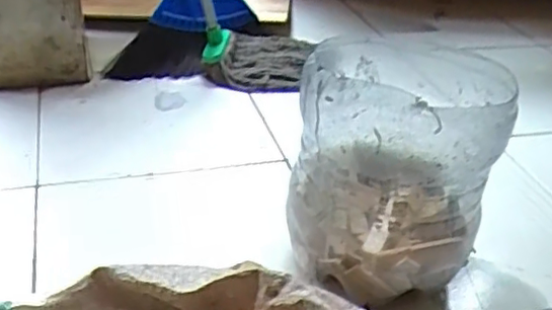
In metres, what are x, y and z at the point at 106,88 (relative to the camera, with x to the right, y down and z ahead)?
(-0.326, -0.128, 1.228)

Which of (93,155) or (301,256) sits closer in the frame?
(301,256)

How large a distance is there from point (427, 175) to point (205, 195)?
493 millimetres

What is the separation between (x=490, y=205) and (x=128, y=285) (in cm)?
51.0

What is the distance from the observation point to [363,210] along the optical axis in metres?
0.754

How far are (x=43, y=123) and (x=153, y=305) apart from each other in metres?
0.755

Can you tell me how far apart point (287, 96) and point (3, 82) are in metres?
0.545

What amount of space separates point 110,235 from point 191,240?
140 mm

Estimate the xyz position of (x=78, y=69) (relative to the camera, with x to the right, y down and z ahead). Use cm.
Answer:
(-36.7, -15.9, 118.3)

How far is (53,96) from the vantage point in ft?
4.030

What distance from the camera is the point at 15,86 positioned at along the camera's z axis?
1215 millimetres

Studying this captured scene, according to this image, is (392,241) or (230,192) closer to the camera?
(392,241)

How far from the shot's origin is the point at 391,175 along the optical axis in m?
0.674

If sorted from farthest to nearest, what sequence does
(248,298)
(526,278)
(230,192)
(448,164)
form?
(230,192)
(526,278)
(448,164)
(248,298)

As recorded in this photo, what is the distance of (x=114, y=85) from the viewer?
1215 millimetres

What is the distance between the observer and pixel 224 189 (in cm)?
107.1

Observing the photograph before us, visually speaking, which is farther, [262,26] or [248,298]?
[262,26]

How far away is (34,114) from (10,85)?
87 mm

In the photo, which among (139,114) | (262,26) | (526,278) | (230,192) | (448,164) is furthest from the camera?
(262,26)

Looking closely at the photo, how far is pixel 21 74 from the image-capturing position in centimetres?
119.8

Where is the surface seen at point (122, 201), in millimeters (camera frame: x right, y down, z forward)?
(-249, 75, 1028)

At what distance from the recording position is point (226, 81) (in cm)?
123.3

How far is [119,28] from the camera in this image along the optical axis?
4.545 ft
